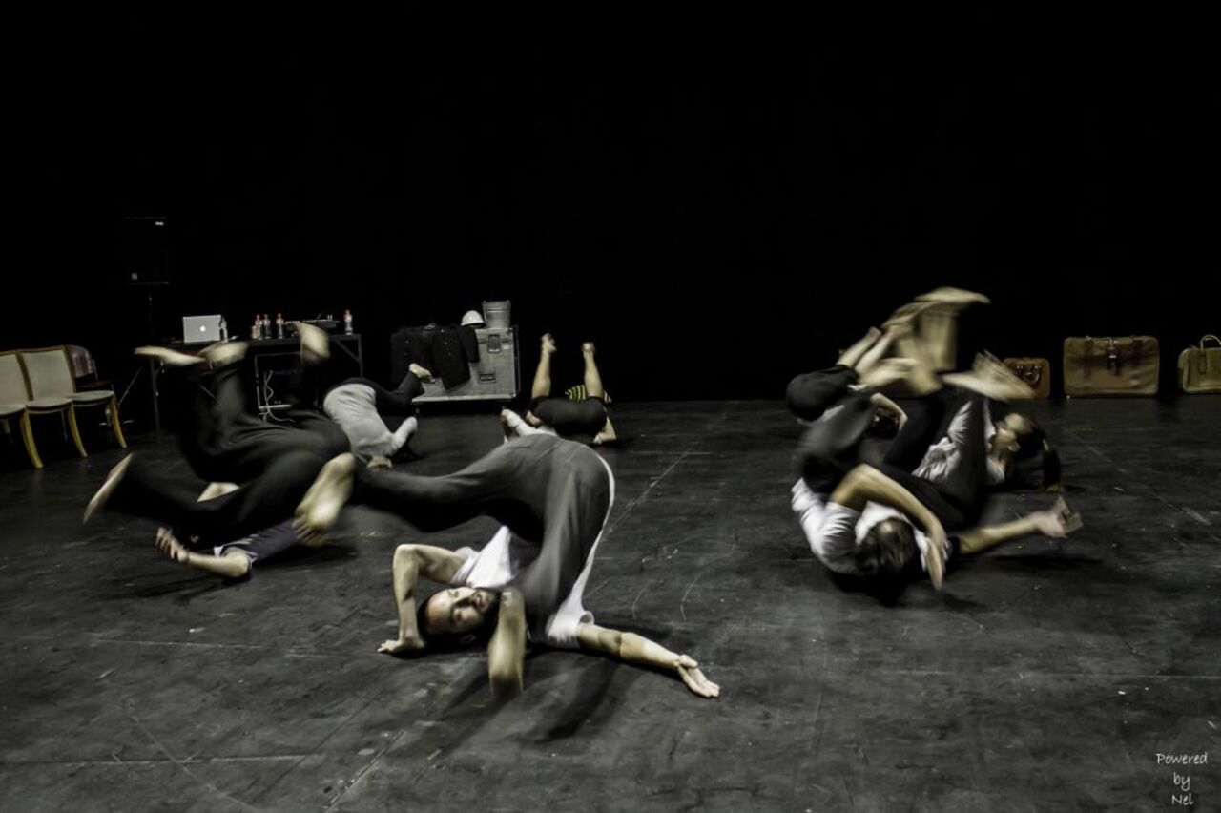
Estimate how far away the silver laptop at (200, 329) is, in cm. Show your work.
Endpoints: (182, 328), (223, 328)
Physical size ≈ 35.1 cm
Apparent size = 223 - 182 = 41 px
Focal length ≈ 1050 px
Depth = focal length * physical size / apparent size = 1050 * 35.1 / 41 = 898.9 cm
